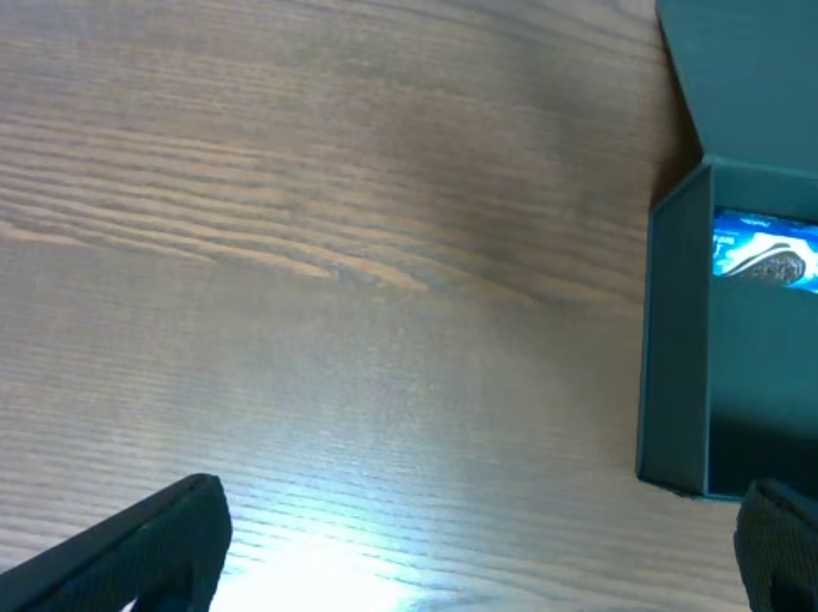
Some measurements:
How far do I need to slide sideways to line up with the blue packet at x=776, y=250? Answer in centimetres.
Right by 18.0 centimetres.
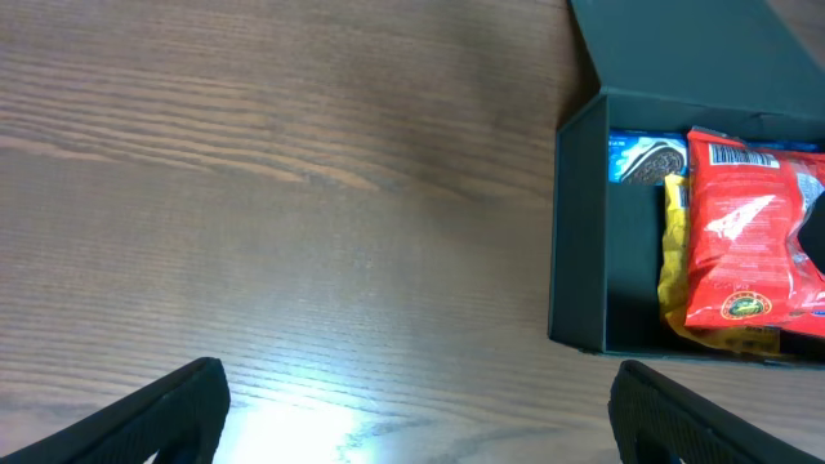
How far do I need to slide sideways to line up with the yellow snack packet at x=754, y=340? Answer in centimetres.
Right by 26.1 centimetres.
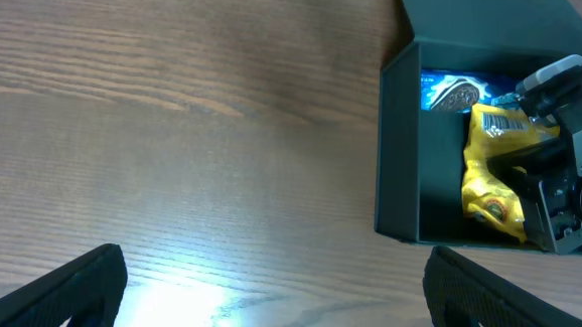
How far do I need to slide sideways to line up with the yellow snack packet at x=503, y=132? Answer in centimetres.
Right by 23.1 centimetres.
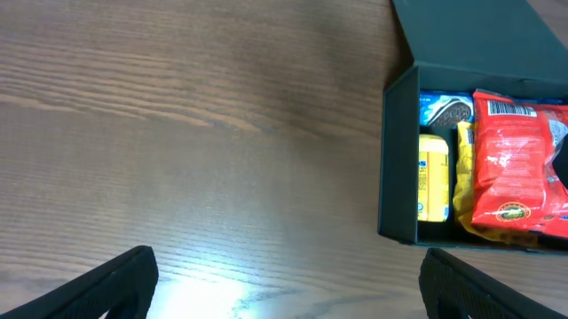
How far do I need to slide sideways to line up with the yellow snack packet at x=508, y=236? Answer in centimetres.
Right by 24.6 centimetres.
